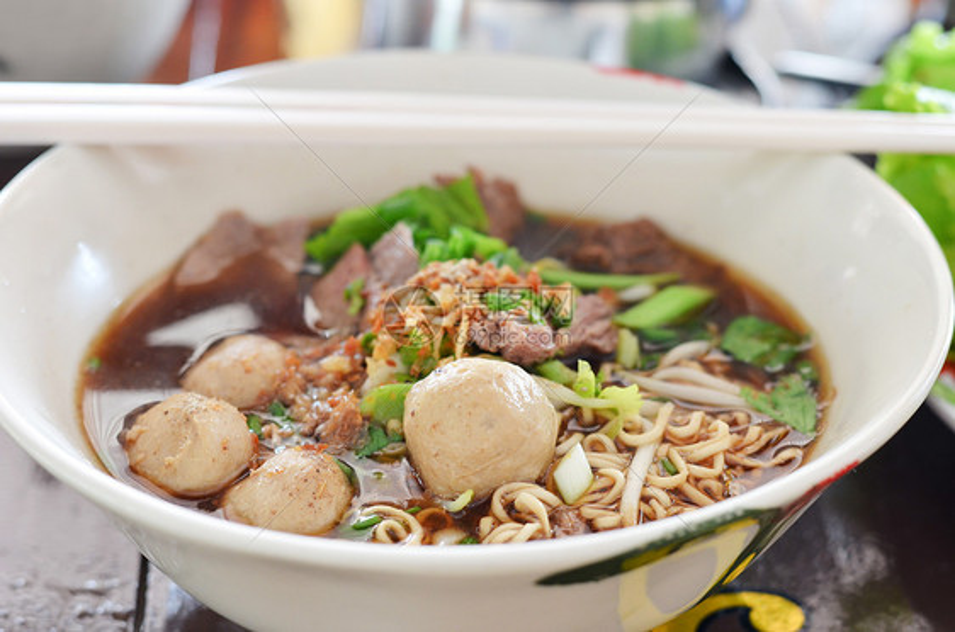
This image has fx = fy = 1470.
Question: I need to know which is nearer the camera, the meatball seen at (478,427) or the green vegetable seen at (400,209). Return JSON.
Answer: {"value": "meatball"}

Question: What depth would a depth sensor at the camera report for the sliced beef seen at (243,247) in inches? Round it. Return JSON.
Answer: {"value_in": 13}

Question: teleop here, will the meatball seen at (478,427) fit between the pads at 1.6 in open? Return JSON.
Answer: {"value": true}

